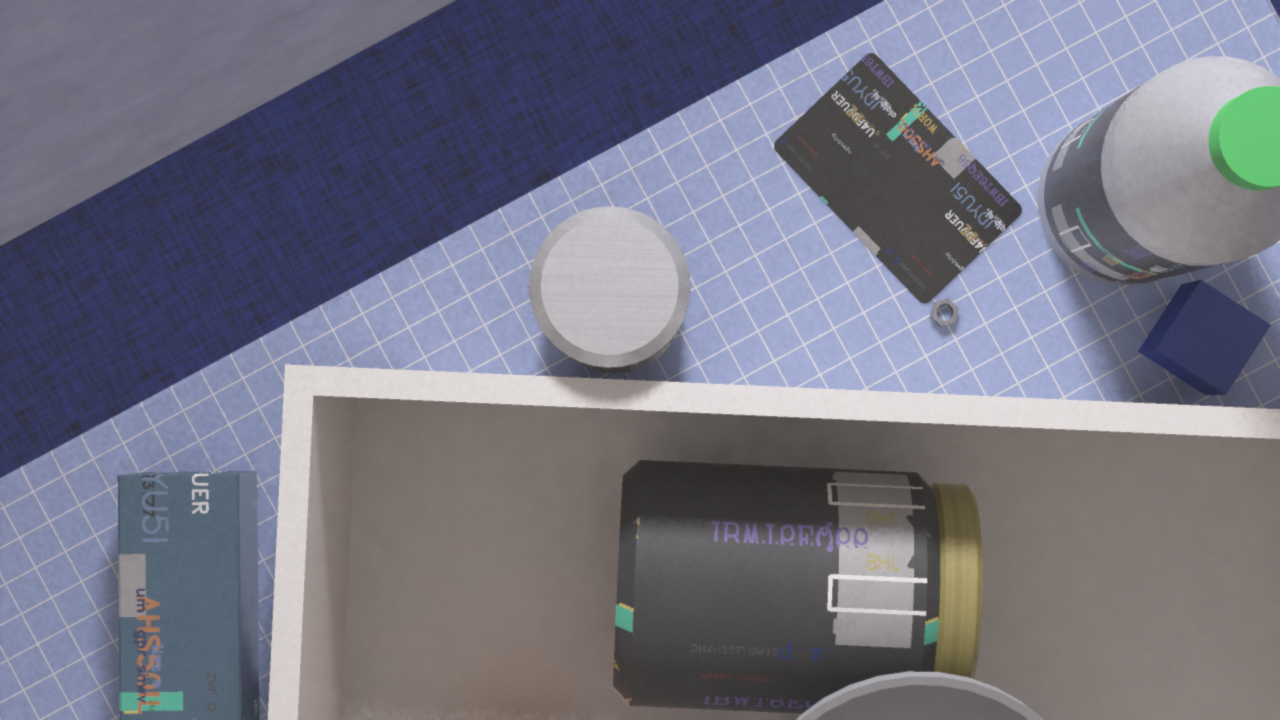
Checking the point at (355, 242) against the cube at (1204, 338), the farther from the camera turns out to be the point at (355, 242).
Checking the point at (639, 416) against the bottle at (1169, 175), the farther from the camera turns out to be the point at (639, 416).
The scene depth at the jar at (789, 583) is 0.784 m.
The image puts the point at (719, 652) at a depth of 0.788 m.
